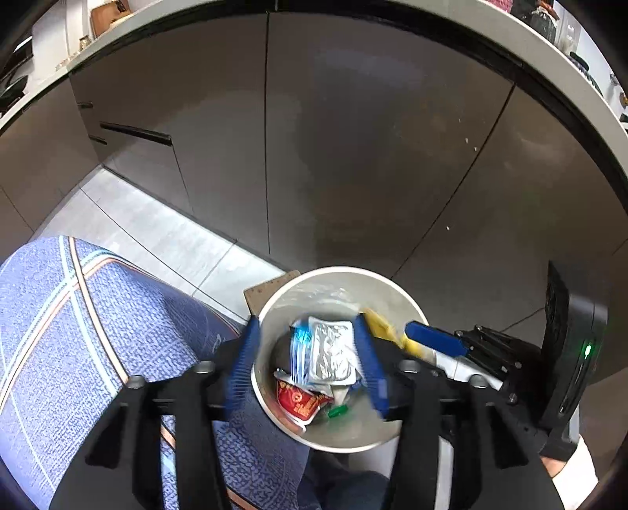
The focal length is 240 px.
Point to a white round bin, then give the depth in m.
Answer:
(334,272), 0.259 m

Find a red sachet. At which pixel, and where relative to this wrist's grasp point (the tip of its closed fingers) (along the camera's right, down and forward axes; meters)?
(297, 399), offset (-0.014, 0.147, 0.153)

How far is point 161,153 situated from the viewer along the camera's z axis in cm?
59.6

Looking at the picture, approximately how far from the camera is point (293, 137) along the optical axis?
0.370 meters

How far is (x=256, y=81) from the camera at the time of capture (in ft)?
0.998

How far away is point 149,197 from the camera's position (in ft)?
2.999

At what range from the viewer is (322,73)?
0.839 ft

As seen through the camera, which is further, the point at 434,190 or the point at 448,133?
the point at 434,190

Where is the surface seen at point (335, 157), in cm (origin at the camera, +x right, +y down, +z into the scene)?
(4.4, -17.2, 36.4)

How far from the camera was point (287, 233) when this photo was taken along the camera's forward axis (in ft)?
1.980

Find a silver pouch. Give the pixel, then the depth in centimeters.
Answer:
[330, 348], 29.2 centimeters

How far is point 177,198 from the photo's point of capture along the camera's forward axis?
0.774m

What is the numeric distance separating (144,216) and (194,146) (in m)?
0.563

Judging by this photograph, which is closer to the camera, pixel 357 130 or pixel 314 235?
pixel 357 130

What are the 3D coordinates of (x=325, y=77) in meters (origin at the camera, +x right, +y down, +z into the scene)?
(0.023, -0.257, 0.261)

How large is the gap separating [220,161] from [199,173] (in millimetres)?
127

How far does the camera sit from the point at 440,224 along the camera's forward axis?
355 millimetres

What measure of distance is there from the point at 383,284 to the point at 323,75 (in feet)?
0.949

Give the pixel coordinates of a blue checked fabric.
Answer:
[79,334]

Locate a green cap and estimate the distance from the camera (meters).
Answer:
[338,412], 0.337 meters

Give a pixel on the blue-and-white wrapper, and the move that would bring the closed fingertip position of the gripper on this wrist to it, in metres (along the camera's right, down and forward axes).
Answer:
[299,350], offset (-0.011, 0.076, 0.162)

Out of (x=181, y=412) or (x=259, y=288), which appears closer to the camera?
(x=181, y=412)

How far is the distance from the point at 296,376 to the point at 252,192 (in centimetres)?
42.4
